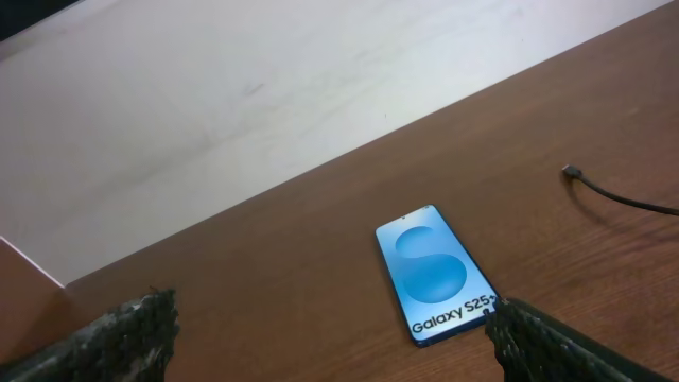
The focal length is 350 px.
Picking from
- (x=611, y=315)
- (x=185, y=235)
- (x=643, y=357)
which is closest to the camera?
(x=643, y=357)

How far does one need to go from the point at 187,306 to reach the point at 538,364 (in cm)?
45.4

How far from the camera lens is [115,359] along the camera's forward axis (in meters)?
0.07

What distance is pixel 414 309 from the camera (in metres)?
0.29

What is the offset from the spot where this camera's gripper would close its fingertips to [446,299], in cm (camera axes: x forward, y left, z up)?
(19.2, -8.9, -5.7)

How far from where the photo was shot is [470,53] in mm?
588

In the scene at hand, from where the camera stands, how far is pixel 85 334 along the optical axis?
0.07 meters

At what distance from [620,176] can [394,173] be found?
0.26m

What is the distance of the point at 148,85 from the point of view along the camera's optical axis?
21.27 inches

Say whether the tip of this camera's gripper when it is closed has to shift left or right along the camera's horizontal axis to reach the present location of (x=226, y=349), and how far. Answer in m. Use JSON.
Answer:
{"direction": "left", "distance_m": 0.116}

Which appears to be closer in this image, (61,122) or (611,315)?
(611,315)

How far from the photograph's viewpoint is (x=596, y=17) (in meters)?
0.59

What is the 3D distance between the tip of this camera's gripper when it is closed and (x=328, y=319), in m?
0.25

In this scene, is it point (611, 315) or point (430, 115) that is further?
point (430, 115)

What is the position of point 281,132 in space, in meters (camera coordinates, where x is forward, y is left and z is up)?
(0.602, 0.103, 0.104)

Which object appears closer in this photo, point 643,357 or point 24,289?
point 643,357

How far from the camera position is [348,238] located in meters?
0.42

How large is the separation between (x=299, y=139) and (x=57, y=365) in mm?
567

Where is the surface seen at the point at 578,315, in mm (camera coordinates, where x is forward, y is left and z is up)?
(238, -166, -87)

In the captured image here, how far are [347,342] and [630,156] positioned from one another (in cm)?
32.9

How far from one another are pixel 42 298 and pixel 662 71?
104.6cm

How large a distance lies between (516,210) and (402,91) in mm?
329

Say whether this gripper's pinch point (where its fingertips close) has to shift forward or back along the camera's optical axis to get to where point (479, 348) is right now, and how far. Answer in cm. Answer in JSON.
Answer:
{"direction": "forward", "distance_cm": 15.3}

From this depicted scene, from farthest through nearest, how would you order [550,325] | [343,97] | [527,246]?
1. [343,97]
2. [527,246]
3. [550,325]

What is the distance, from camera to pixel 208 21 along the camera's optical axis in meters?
0.51

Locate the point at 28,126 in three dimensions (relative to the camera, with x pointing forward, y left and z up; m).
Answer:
(0.544, 0.498, 0.104)

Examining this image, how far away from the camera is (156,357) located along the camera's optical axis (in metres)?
0.09
